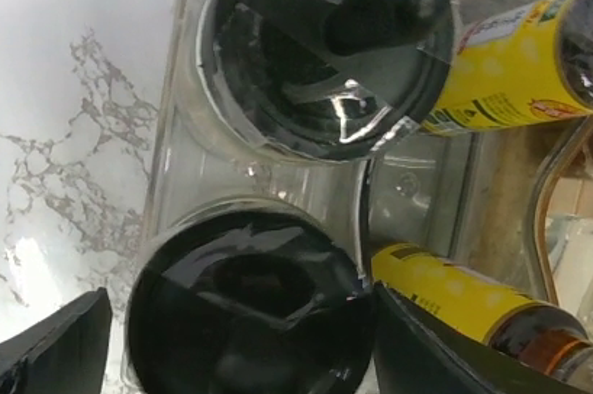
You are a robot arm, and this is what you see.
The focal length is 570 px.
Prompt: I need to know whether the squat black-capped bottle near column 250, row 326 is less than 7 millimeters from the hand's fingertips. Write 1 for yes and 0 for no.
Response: 0

